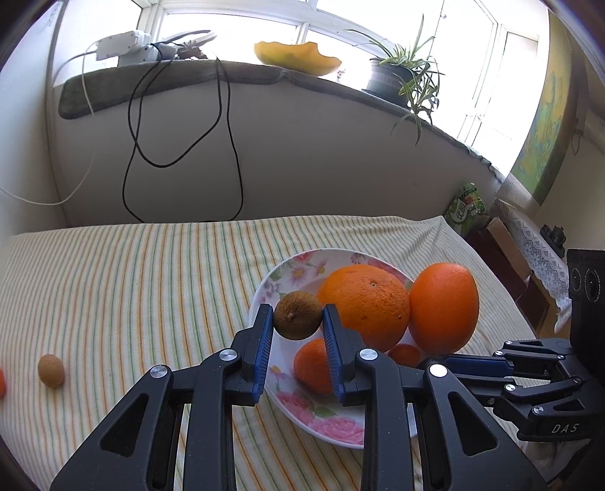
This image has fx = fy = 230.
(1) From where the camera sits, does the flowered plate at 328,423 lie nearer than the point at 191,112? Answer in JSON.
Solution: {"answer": true}
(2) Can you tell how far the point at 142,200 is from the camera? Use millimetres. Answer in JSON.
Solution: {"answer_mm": 368}
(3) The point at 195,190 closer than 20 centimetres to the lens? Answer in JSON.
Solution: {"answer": false}
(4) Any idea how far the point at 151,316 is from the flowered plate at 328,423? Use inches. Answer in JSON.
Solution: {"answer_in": 6.0}
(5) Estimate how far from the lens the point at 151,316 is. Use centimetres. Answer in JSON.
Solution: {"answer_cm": 15.6}
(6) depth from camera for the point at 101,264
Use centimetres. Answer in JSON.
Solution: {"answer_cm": 17.0}
